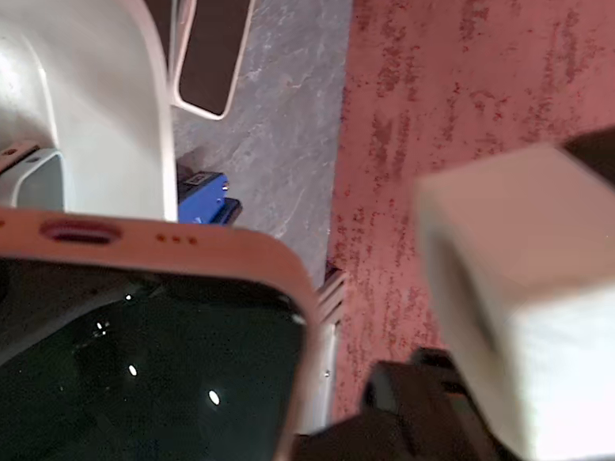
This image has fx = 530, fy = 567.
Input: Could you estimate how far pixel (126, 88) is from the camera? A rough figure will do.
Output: About 0.23 m from the camera.
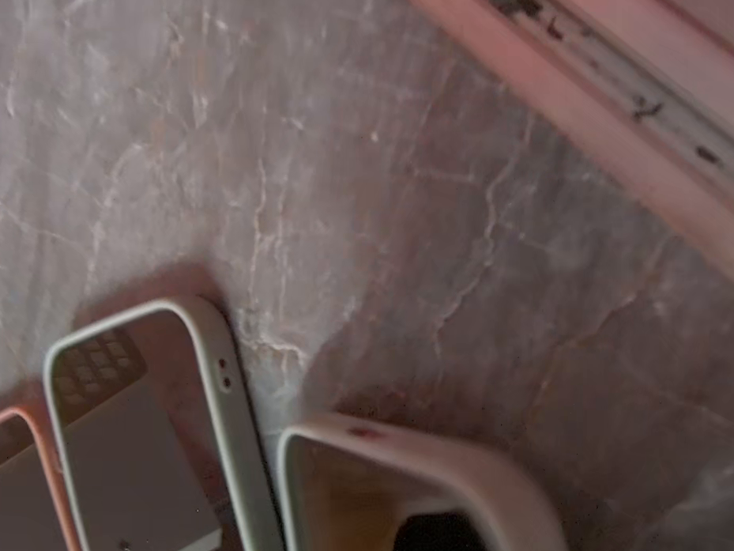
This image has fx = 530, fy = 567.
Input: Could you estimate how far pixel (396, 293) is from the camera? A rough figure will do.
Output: About 0.11 m from the camera.
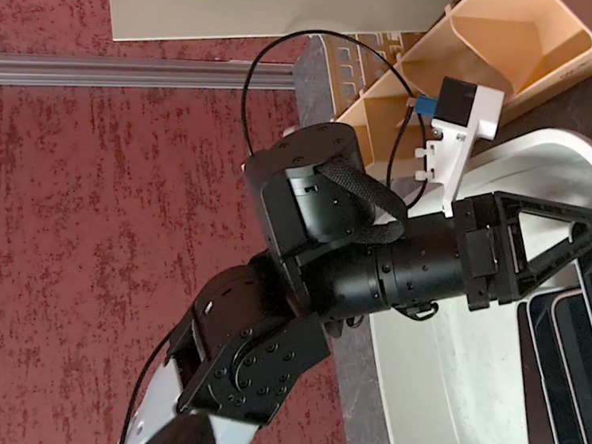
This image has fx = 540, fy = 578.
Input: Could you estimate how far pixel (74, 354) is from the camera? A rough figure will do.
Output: About 0.89 m from the camera.
